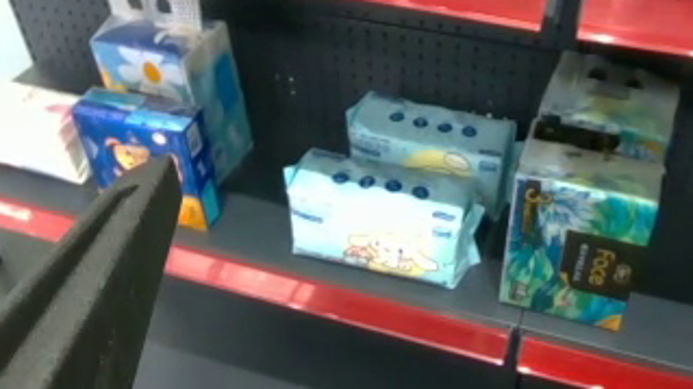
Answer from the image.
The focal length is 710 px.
How wide should I open the fingers to get around the teal box located at (387,216) in centimeters? A rough figure will do.
12 cm
So how long's the teal box located at (387,216) in centimeters? A rough figure will do.
21 cm
How far away from the viewer does the teal box located at (387,216) sit in centimeters? A rough figure will do.
76 cm
